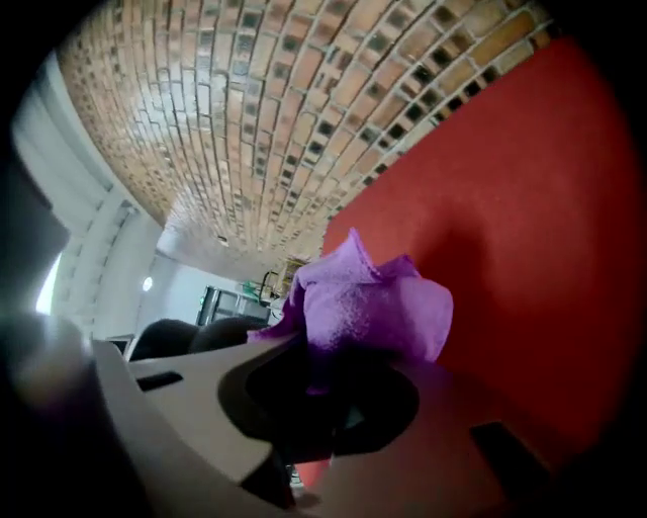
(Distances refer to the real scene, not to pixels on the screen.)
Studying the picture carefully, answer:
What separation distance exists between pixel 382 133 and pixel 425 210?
15.14 inches

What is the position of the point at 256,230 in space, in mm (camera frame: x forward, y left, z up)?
(1150, 524, 207)

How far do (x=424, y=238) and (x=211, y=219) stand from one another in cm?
142.6

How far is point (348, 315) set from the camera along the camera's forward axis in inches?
3.34

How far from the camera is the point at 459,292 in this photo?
0.311 ft

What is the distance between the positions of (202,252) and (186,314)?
2949mm

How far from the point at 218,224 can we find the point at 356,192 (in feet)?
3.833

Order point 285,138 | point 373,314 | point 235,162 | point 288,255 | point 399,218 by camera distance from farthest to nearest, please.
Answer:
point 288,255, point 235,162, point 285,138, point 399,218, point 373,314

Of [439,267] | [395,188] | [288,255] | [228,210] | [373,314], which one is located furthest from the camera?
[288,255]

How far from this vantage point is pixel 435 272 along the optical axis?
12.1cm

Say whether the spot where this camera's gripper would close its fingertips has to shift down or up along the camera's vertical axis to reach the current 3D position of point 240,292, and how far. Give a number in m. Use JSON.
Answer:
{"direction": "down", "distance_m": 1.255}

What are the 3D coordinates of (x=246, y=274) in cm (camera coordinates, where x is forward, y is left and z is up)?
(355.5, 189.2, -46.4)

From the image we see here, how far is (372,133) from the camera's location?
0.371m

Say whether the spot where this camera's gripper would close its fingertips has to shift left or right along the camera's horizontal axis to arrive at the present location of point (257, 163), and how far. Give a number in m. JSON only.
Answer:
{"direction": "left", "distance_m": 0.263}

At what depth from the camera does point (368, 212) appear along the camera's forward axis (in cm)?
26.5

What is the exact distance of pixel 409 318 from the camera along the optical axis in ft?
0.268

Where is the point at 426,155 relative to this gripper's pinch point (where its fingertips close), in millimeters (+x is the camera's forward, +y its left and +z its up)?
(57, -151, 192)

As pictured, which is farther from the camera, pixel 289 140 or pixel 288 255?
pixel 288 255

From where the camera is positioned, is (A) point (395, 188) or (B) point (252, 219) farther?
(B) point (252, 219)

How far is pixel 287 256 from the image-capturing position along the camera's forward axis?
5.289 ft

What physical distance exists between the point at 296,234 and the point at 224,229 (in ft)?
2.343

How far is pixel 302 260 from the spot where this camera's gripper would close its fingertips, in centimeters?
154.1

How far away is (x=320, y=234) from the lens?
3.373 feet

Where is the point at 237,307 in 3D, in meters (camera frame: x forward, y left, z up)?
(5.038, 3.130, -1.880)

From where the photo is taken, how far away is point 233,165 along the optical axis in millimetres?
567

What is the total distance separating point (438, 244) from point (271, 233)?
116.3 centimetres

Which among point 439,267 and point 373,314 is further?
point 439,267
